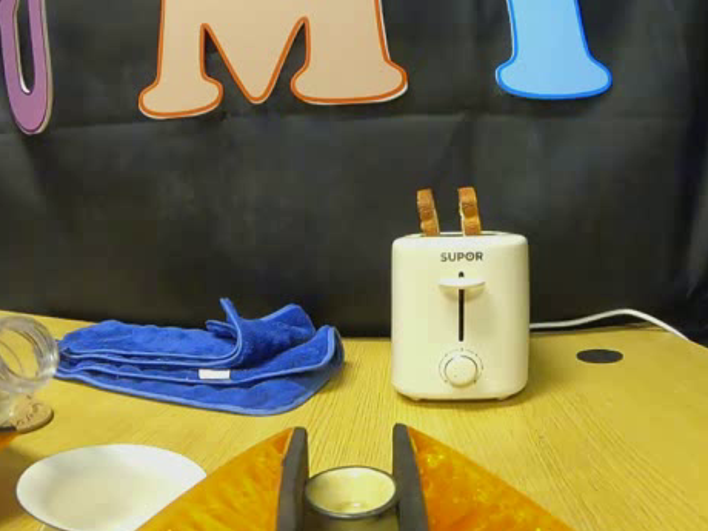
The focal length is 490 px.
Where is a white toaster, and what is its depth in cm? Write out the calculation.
Position in the image: (459, 274)
Edge pixels: (391, 315), (528, 315)
Apparent size = 528 - 391 = 137 px
True size ≈ 12.4 cm
Distance from the camera = focal length * true size / apparent size = 490 * 12.4 / 137 = 44.4 cm
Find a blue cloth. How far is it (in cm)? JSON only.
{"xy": [248, 367], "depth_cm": 50.8}
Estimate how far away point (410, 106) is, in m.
0.649
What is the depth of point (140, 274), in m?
0.725
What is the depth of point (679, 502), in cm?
19.4
